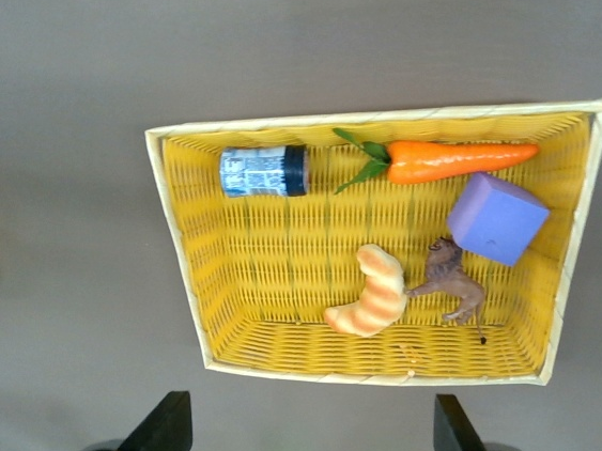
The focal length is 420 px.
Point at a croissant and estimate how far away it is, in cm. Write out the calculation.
Pixel: (381, 305)
Opposite edges: (352, 332), (393, 257)
Size in the image = sqrt((393 - 352)**2 + (332 - 257)**2) = 85 px
Actual size ~ 9.9 cm
Distance from the camera = focal length * actual size / size in the image = 420 * 9.9 / 85 = 48.9 cm
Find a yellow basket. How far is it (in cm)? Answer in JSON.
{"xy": [267, 261], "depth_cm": 47.8}
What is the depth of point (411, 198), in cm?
43.1
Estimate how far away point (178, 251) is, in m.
0.42
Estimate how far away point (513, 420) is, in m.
0.56
